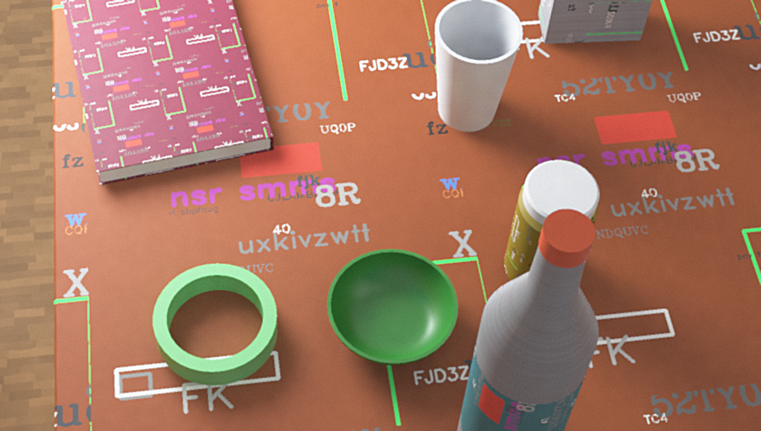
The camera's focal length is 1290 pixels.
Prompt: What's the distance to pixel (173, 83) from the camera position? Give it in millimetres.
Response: 1143 mm.

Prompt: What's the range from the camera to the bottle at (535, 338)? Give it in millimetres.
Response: 794 mm.

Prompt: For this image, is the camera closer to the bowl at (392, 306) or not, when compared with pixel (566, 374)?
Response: Nope.

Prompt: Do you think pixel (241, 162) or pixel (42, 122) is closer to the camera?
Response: Pixel (241, 162).

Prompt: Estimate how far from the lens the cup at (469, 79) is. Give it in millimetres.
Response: 1079 mm.

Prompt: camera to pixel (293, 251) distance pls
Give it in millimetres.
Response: 1075 mm.

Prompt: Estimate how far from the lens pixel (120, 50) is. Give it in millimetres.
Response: 1162 mm.

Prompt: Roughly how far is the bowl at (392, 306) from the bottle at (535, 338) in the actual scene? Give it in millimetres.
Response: 265 mm.

